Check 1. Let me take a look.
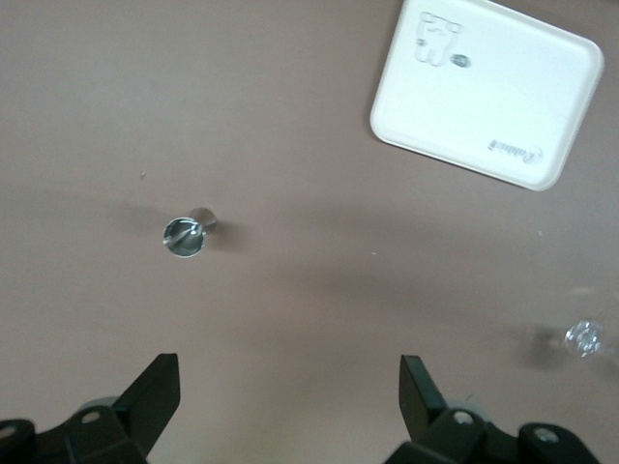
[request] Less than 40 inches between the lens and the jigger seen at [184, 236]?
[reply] yes
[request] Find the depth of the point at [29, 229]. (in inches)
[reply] 20.7 inches
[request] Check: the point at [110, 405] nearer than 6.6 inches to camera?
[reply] yes
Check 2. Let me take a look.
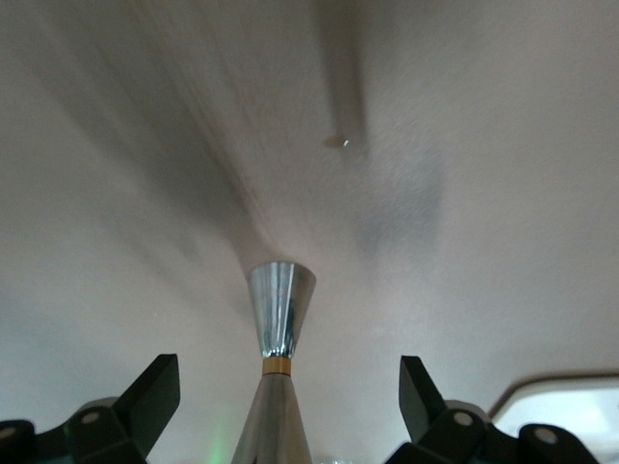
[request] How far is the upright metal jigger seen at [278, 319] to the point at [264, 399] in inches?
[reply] 1.6 inches
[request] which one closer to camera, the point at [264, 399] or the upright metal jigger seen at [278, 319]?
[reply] the point at [264, 399]
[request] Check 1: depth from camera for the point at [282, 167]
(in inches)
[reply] 21.3 inches
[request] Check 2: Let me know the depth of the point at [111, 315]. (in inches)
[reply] 9.8 inches
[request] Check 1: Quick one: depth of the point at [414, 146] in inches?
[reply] 21.6 inches
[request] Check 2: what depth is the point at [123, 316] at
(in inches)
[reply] 9.9 inches
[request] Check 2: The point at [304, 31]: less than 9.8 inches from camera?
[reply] yes
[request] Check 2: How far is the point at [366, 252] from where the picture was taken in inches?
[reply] 7.7 inches
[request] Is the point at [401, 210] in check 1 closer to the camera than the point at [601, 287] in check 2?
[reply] no
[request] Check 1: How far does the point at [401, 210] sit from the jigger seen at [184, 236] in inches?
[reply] 12.4 inches
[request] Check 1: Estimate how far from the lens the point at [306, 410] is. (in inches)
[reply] 24.7 inches
